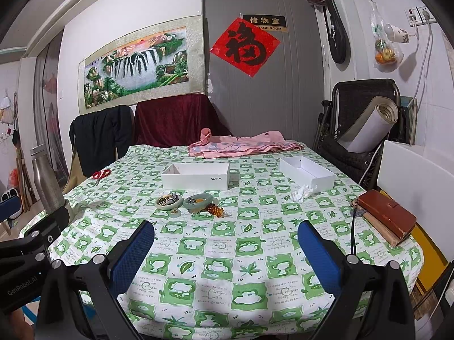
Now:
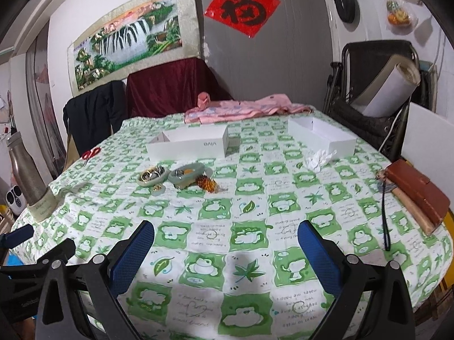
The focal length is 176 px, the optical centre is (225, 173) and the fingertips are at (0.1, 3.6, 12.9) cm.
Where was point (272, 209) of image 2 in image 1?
[265, 229]
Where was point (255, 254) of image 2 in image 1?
[253, 258]
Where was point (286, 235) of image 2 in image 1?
[275, 246]
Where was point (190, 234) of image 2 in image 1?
[206, 245]
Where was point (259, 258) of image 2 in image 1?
[256, 261]
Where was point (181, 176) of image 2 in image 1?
[194, 204]
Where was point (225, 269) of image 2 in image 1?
[233, 268]
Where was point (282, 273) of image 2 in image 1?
[273, 270]
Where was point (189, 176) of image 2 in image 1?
[201, 204]
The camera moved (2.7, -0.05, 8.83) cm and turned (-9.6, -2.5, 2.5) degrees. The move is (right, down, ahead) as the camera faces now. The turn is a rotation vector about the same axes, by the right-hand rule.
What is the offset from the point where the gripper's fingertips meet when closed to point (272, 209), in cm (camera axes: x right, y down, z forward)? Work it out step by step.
Same point in image 1: (265, 229)
Lens distortion: too large to triangulate
Estimated depth ≈ 22.3 cm
Right of the camera ≈ 6.2 cm
Down from the camera ≈ 4.8 cm
From the fingertips = (right, down, depth) - fingertips = (6.2, 4.8, 22.3) - (0.1, 3.6, 12.9) = (6.1, 1.2, 9.4) cm
Between the fingers? no
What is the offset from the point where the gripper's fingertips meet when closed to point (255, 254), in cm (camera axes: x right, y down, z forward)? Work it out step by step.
Same point in image 1: (253, 258)
Lens distortion: too large to triangulate
Estimated depth ≈ 16.9 cm
Right of the camera ≈ 3.1 cm
Down from the camera ≈ 8.5 cm
From the fingertips = (right, down, depth) - fingertips = (3.1, 8.5, 16.9) - (0.1, 3.6, 12.9) = (3.0, 4.9, 4.0) cm
Between the fingers? no
